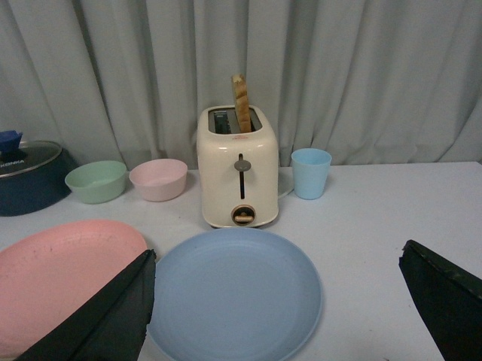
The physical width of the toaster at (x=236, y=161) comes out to 12.8 centimetres.
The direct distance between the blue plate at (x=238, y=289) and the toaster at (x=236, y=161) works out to 18.0 centimetres.
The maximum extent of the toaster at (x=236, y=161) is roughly 18.5 centimetres.
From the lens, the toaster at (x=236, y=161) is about 44.3 centimetres away.
